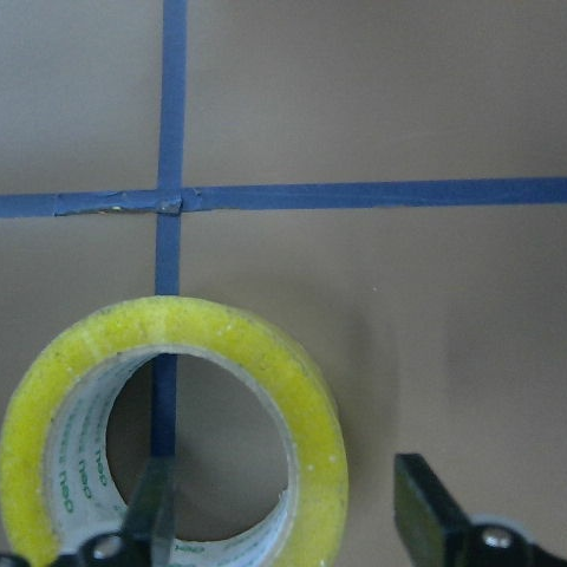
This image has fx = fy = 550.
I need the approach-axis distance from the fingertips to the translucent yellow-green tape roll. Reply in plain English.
Roughly 0.015 m.
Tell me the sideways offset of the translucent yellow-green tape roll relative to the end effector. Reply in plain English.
Estimate: 0.072 m left.
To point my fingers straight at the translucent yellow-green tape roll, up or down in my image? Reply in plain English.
Down, in the camera frame.
